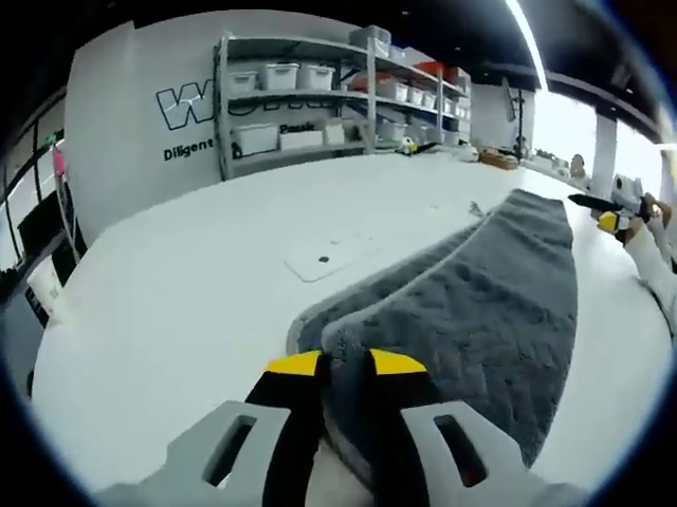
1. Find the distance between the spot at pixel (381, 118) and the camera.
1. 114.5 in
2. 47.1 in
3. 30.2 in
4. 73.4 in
1
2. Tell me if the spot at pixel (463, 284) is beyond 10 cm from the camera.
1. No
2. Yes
2
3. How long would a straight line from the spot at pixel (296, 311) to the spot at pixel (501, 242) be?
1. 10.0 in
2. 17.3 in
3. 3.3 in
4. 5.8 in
1
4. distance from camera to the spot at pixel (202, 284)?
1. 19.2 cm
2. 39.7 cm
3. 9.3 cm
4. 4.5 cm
1
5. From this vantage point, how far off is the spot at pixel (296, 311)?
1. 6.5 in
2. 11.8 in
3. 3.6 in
1
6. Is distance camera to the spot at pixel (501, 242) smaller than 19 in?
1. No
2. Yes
2
